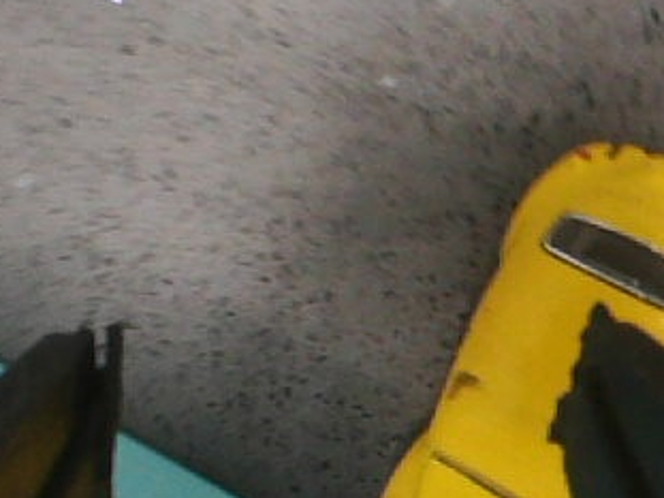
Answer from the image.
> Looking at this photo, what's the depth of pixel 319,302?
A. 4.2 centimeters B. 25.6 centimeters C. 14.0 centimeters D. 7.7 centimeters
B
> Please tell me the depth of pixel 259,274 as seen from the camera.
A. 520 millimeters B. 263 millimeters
B
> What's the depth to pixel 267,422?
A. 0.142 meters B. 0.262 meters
B
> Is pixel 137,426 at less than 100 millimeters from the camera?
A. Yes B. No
B
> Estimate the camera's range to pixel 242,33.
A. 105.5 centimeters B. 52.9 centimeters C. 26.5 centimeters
C
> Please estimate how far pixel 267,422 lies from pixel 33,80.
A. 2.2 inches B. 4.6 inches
B
